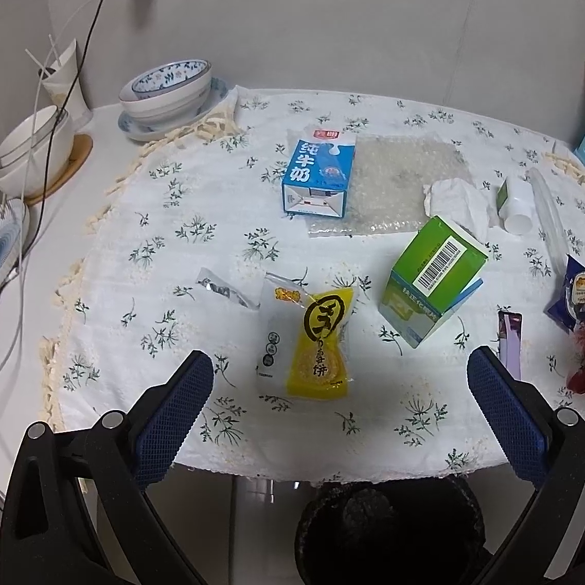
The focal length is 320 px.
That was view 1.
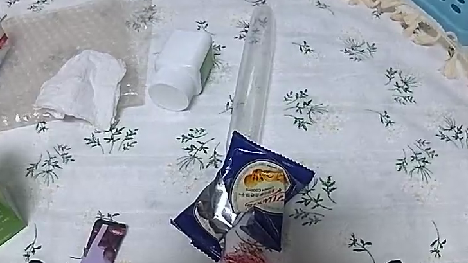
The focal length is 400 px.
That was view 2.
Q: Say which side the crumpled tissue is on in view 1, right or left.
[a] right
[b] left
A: [a] right
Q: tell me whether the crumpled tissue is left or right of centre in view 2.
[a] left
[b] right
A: [a] left
